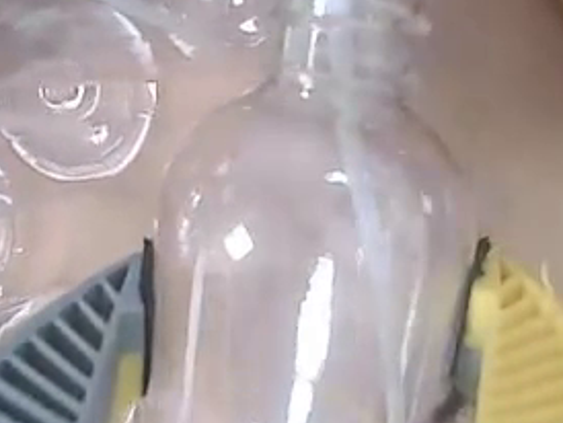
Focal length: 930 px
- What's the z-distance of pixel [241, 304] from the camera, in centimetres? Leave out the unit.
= 11.7
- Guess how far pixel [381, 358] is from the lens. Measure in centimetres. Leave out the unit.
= 11.8
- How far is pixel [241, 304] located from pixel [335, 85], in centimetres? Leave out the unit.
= 3.0
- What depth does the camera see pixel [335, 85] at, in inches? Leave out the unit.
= 4.4
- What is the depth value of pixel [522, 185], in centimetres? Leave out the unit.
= 16.5
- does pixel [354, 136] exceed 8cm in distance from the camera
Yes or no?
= Yes.
